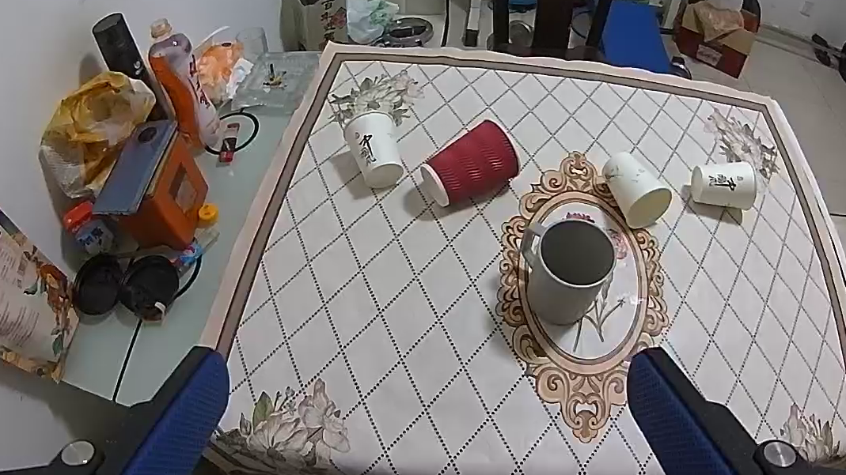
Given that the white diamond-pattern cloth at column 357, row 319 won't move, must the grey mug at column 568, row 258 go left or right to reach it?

left

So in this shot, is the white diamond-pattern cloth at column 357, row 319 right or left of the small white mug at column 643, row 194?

left

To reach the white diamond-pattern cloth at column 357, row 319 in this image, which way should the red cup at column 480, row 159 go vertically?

down

